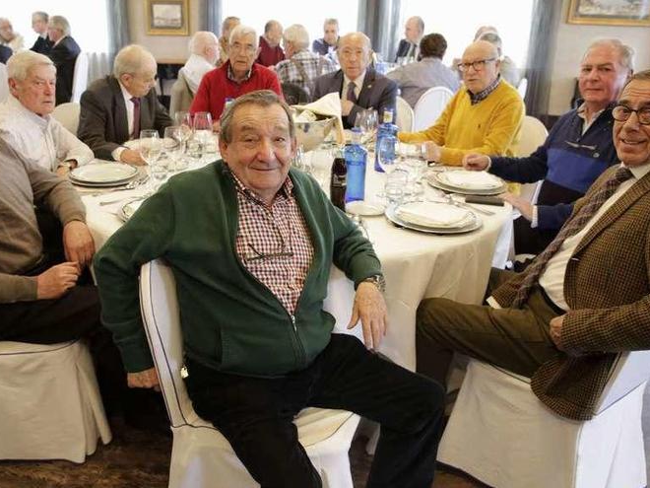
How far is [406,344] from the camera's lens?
190cm

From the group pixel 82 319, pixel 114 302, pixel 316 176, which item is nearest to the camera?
pixel 114 302

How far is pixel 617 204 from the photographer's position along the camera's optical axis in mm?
1636

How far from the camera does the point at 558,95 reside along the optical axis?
8.21m

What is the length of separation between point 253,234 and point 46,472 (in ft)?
3.83

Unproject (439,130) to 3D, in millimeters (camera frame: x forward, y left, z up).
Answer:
(3388, -655, 650)

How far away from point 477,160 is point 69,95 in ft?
16.1

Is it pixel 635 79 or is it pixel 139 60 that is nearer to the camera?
pixel 635 79

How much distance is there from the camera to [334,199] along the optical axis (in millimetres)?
2048

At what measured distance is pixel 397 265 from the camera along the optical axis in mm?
1788

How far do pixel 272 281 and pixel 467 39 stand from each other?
760 cm

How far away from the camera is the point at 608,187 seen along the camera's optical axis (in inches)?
69.5

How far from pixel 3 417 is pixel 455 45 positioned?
25.5 ft

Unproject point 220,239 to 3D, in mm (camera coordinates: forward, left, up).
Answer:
(1455, 266, 12)

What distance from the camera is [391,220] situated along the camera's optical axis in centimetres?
199

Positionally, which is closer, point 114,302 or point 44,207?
point 114,302

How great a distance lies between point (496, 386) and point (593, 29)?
7420mm

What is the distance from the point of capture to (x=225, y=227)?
4.78 ft

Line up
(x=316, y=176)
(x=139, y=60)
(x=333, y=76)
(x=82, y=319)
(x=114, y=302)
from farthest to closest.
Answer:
1. (x=333, y=76)
2. (x=139, y=60)
3. (x=316, y=176)
4. (x=82, y=319)
5. (x=114, y=302)

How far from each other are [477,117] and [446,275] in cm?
150

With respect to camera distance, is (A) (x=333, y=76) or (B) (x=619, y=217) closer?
(B) (x=619, y=217)

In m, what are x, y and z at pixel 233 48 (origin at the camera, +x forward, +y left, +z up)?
(3.63, 0.58, 1.23)

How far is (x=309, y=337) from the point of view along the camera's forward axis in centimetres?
156
